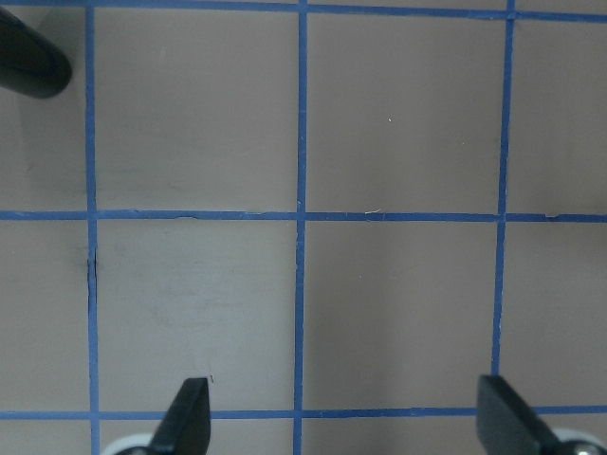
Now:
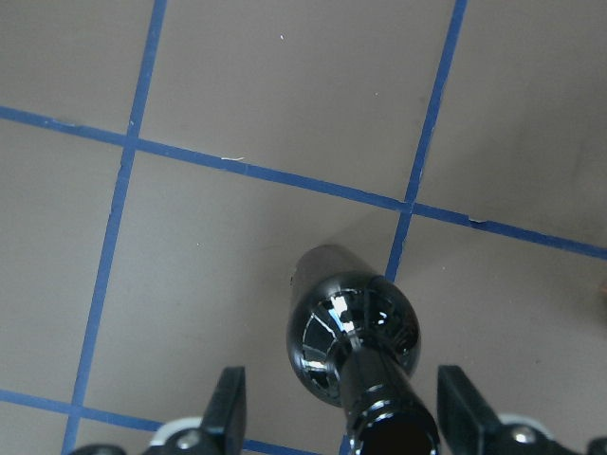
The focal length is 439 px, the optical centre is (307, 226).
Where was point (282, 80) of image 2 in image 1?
[395, 149]
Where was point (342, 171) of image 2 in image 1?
[450, 202]
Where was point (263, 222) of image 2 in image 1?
[402, 251]
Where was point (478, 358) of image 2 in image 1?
[574, 314]
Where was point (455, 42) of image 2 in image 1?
[510, 95]
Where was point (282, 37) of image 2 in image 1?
[390, 120]
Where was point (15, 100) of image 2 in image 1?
[216, 205]
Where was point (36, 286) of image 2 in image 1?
[254, 331]
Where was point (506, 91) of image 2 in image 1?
[553, 121]
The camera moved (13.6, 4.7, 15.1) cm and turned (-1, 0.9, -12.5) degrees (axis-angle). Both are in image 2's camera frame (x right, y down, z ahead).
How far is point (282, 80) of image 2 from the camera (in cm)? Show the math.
Match in image 1: (395, 149)
Lens distortion: small
Without the rotation = (395, 149) rotated by (1, -0.9, 12.5) degrees = (404, 162)
Parallax in x = 404 - 282 = 122 px
Pixels from centre = 404 - 307 = 97 px
Depth = (focal length * move right - pixels from centre * move ahead) / parallax = (439 * 13.6 - 97 * 15.1) / 122 = (5970.4 - 1464.7) / 122 = 4505.7 / 122 = 36.9 cm
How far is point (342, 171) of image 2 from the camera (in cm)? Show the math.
Match in image 1: (450, 202)
Lens distortion: small
Without the rotation = (450, 202) rotated by (1, -0.9, 12.5) degrees = (445, 225)
Parallax in x = 445 - 342 = 103 px
Pixels from centre = 445 - 307 = 138 px
Depth = (focal length * move right - pixels from centre * move ahead) / parallax = (439 * 13.6 - 138 * 15.1) / 103 = (5970.4 - 2083.8) / 103 = 3886.6 / 103 = 37.7 cm
